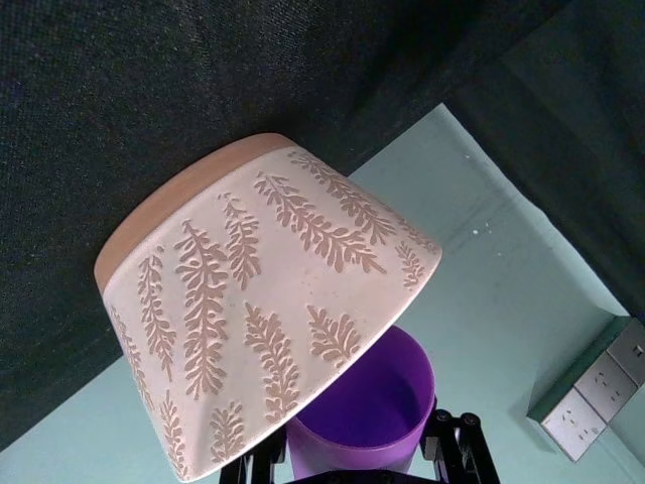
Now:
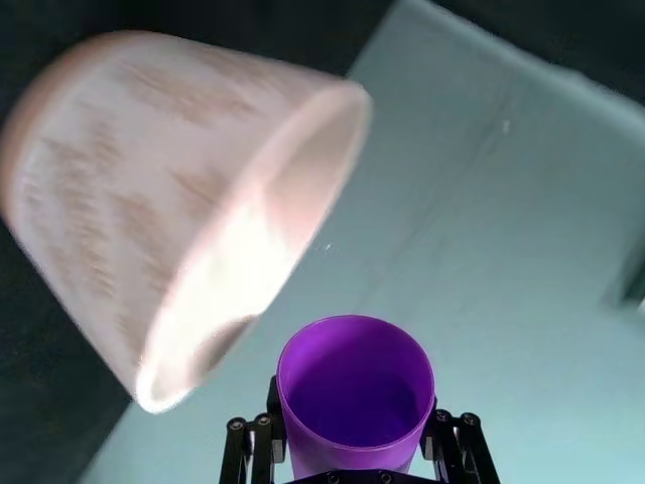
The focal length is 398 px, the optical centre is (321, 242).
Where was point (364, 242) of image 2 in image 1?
hidden
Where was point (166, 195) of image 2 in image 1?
[295, 319]
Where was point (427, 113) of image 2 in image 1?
[412, 197]
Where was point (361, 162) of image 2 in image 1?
hidden
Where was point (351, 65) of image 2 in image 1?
[377, 151]
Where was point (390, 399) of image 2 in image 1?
on the gripper
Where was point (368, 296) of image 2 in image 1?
hidden
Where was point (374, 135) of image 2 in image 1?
hidden
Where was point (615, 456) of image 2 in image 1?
out of view
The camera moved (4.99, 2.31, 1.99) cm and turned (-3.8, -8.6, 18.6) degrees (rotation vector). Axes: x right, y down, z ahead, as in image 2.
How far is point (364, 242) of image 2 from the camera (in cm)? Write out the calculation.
Match in image 1: hidden, so can't triangulate
Depth by eye ≈ 66.5 cm
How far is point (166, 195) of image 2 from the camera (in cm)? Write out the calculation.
Match in image 1: (295, 319)
Lens distortion: small
With the camera's turn undone = (295, 319) rotated by (3.8, 8.6, -18.6) degrees = (375, 287)
Parallax in x = 375 − 166 = 209 px
Pixels from centre = 375 − 321 = 54 px
Depth = (focal length × move right − pixels from centre × move ahead) / parallax = (398 × 4.99 − 54 × 1.99) / 209 = (1986.02 − 107.46) / 209 = 1878.56 / 209 = 9.0 cm
